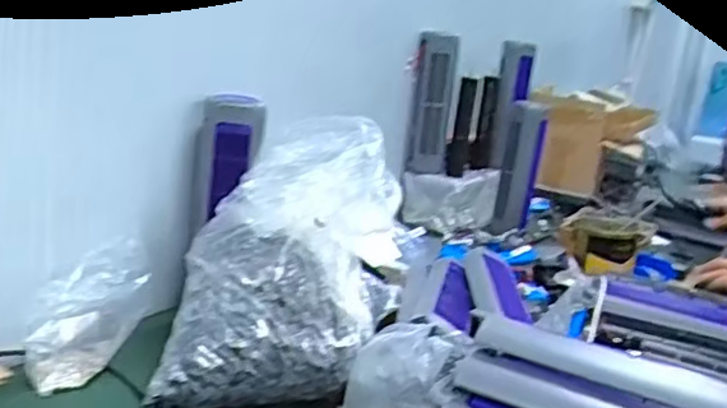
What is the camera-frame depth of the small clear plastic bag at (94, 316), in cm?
92.4
